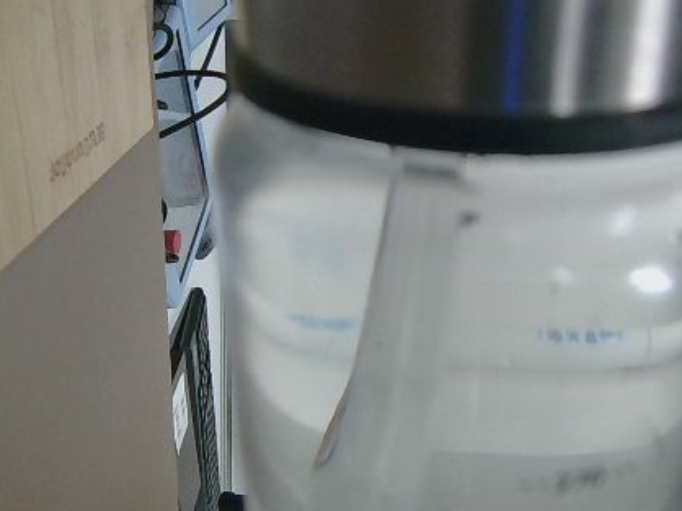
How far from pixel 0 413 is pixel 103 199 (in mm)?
151

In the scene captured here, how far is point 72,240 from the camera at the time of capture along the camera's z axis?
428mm

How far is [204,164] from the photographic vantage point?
99.3 cm

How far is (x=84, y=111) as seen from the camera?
15.25 inches

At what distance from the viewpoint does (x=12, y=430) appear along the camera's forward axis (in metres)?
0.375

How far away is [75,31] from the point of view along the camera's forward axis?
37.1cm

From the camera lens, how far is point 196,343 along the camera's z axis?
102.0cm

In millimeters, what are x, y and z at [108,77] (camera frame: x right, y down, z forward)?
(-127, -97, 416)

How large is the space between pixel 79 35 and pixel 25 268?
0.117 m

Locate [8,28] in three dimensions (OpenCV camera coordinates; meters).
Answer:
(-0.134, -0.092, 0.308)

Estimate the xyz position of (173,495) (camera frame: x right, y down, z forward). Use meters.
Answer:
(-0.152, 0.218, 0.701)

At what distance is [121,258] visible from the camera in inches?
20.01

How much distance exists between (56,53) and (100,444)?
10.37 inches

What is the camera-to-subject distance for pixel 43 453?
1.357 ft

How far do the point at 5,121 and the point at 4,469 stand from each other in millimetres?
169

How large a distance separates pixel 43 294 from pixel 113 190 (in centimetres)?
10.7

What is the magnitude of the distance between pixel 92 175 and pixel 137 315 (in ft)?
0.569

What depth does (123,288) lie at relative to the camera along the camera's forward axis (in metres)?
0.517
